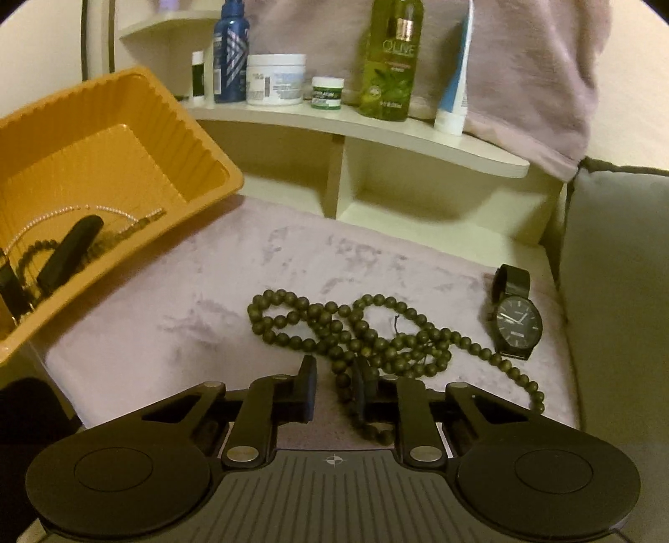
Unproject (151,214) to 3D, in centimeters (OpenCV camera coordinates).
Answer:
(-18.6, -7.4, 27.6)

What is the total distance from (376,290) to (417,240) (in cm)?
10.4

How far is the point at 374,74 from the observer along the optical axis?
24.6 centimetres

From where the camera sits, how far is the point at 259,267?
0.806ft

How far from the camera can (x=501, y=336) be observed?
20.0 centimetres

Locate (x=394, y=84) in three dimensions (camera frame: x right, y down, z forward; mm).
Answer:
(60, -192, 247)

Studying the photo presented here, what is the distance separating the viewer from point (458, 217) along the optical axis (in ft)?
1.175

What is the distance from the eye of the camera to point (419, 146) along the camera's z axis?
23.9 cm

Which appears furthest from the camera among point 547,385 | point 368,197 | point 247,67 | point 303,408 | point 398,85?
point 368,197

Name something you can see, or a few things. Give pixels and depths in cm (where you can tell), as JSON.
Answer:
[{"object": "long dark bead necklace", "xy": [355, 330]}, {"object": "black wristwatch", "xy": [516, 326], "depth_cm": 20.2}, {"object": "green bottle", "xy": [388, 63], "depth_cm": 23.4}, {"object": "cream shelf", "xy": [376, 125], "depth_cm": 24.9}, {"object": "tray", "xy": [126, 125], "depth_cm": 27.8}, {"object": "grey cushion", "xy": [618, 272]}]

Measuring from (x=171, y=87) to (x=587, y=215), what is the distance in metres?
0.582

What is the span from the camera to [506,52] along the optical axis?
0.675 feet

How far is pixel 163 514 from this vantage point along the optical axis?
1.37 inches

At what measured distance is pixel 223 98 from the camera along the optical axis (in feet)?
1.027

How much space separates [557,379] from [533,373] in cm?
2.3

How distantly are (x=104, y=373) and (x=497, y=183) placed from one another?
1.358 ft

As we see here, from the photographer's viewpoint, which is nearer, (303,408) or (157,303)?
(303,408)

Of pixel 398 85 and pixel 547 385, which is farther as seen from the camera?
pixel 398 85
